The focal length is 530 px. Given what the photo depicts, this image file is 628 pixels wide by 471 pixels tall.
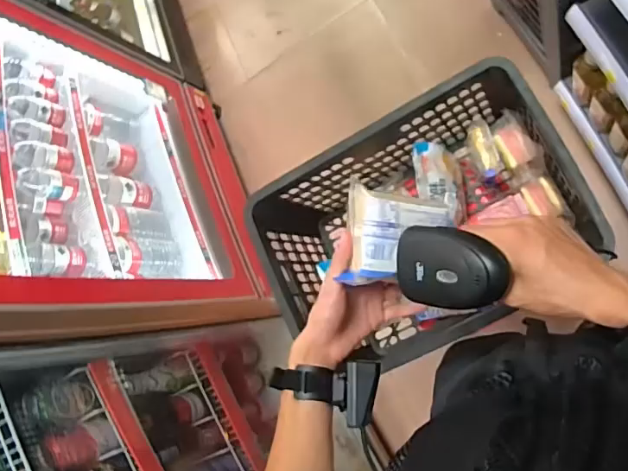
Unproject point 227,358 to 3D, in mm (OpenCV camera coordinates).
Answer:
(-237, 328, 1389)

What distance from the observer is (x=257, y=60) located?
5.943 ft

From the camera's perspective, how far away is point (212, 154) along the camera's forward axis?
163.1cm

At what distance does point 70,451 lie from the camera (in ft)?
4.204

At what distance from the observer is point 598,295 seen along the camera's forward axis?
1.132ft

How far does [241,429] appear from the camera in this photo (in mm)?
1140

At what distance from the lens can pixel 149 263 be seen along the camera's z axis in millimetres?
1396

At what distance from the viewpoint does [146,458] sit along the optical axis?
0.858 metres

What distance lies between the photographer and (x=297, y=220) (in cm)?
92.3

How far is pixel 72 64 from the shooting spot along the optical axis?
1259mm
